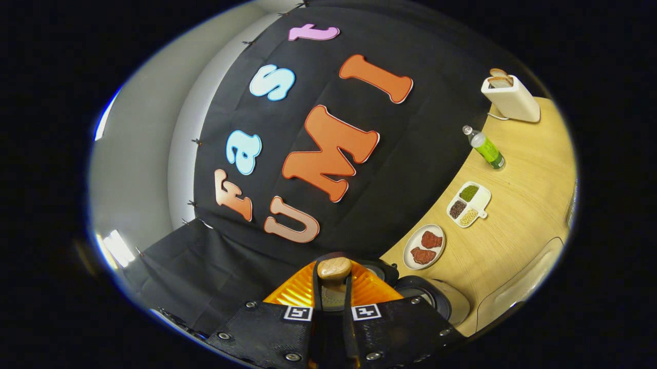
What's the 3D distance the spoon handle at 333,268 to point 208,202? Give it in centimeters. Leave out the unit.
121.2
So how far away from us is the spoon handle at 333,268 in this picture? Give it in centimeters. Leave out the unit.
10.8
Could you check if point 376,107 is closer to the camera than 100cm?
Yes
